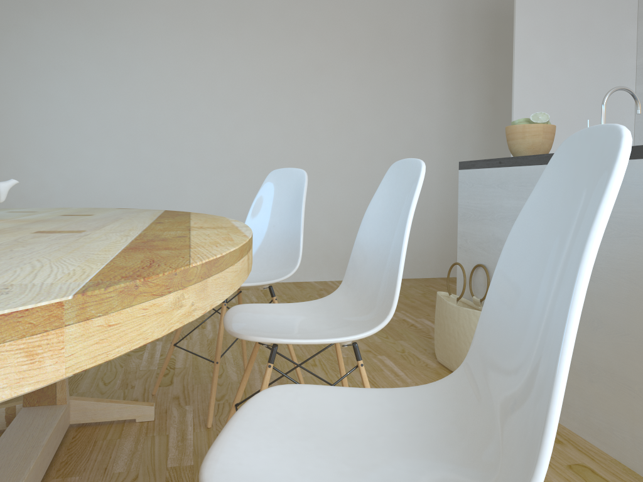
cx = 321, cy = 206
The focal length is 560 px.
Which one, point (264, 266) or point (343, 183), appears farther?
point (343, 183)

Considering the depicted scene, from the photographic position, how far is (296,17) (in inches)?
186

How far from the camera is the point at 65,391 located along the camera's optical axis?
6.00 feet

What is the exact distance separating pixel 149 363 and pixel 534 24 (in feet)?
10.4

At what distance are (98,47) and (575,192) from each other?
14.4 ft

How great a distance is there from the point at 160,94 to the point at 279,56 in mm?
1033

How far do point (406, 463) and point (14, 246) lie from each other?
647 mm

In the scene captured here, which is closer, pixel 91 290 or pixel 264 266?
pixel 91 290

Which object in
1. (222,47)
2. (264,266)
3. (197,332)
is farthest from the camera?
(222,47)

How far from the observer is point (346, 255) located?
490 centimetres

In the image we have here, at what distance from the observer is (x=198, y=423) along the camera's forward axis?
75.4 inches

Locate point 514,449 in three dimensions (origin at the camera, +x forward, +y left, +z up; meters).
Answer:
(0.66, -0.23, -0.29)

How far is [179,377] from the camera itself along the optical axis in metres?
2.38

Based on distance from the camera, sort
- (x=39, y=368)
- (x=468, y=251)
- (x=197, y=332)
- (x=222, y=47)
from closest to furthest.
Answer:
(x=39, y=368)
(x=468, y=251)
(x=197, y=332)
(x=222, y=47)

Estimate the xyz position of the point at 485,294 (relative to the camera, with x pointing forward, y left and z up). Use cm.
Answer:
(240, -71, -38)

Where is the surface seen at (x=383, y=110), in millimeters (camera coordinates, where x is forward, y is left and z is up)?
(4932, -555, 845)

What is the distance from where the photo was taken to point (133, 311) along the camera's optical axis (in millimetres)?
536

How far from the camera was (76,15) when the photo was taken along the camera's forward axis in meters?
4.33

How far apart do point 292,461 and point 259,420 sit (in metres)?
0.12

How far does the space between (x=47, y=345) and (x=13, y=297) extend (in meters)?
0.05

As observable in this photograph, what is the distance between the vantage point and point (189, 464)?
1.63 m

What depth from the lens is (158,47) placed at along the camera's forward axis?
448cm

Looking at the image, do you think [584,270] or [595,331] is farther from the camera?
[595,331]
